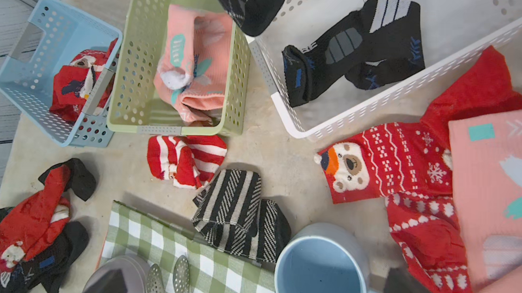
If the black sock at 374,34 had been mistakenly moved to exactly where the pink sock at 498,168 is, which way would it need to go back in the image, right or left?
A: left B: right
A
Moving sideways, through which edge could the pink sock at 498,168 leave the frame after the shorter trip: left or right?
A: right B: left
A
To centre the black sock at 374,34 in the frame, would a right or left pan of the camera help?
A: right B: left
A
